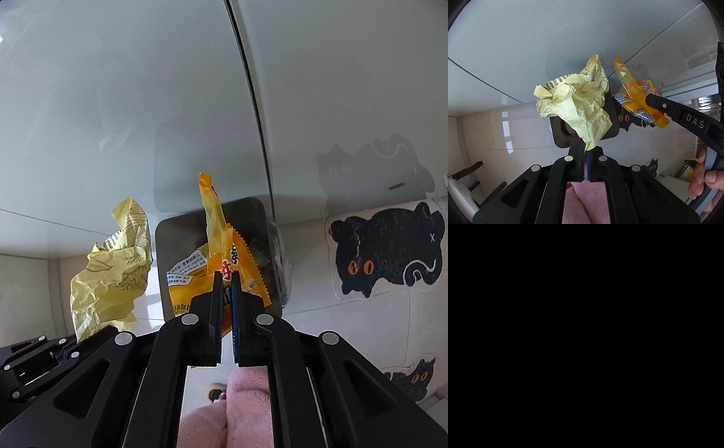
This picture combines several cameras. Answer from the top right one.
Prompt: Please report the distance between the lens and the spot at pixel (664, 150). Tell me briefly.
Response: 32.8 in or so.

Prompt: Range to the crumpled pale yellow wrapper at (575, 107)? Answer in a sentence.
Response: I'd estimate 3.6 in.

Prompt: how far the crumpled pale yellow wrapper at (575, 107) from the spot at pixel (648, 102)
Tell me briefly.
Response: Roughly 3.9 in.

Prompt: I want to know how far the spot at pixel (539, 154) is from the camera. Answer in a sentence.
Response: The depth is 23.2 in.

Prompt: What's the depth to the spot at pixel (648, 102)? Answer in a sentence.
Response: It's roughly 4.9 in from the lens.

